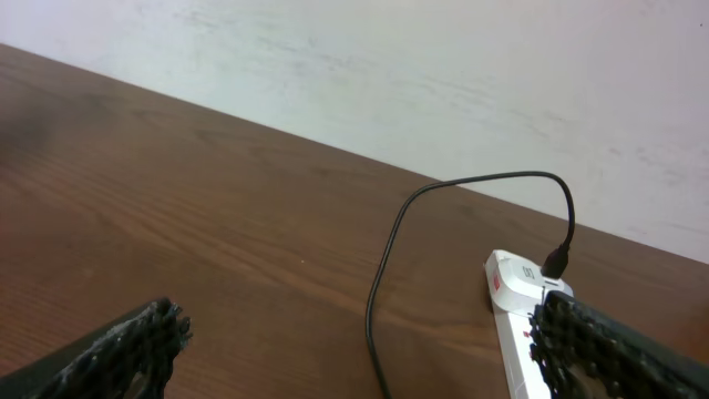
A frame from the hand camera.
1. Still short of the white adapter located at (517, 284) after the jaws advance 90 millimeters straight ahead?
yes
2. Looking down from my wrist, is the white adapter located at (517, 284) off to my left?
no
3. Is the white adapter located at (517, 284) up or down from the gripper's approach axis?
down
